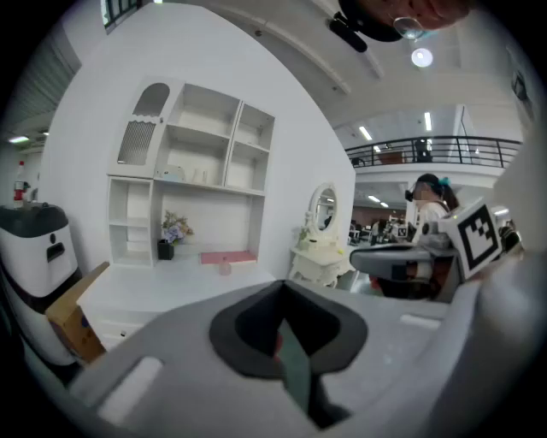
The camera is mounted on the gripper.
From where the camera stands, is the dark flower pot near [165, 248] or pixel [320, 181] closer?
dark flower pot near [165, 248]
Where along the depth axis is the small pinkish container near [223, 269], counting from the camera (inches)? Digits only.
27.8
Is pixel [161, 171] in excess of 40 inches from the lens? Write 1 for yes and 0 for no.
0
